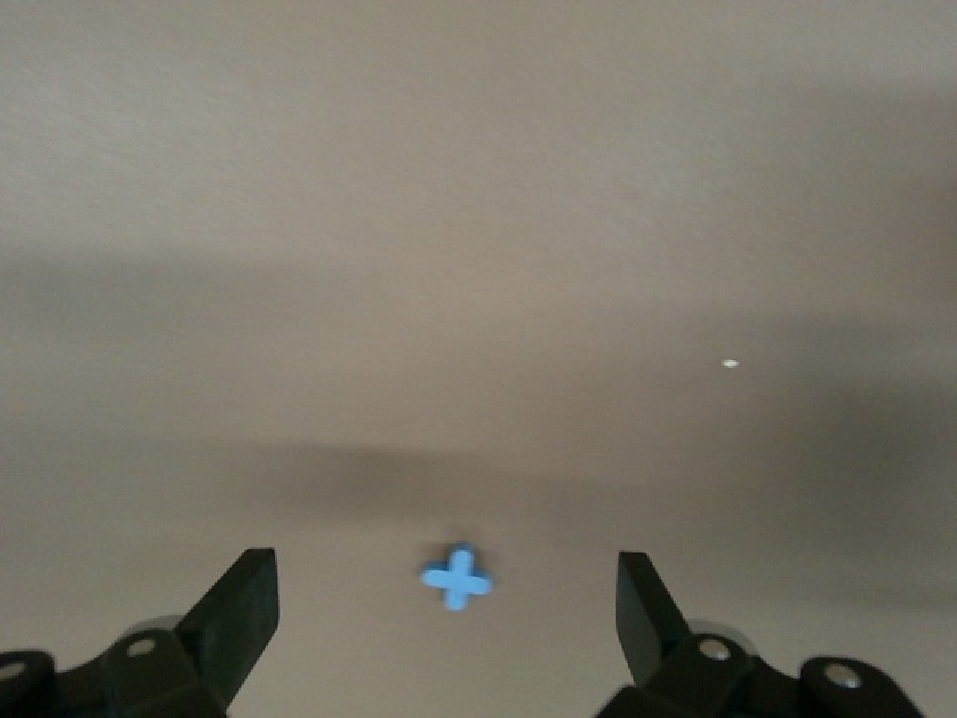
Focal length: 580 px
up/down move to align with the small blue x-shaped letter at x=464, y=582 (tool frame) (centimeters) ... 4 down
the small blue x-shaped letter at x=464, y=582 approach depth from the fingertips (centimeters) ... 9
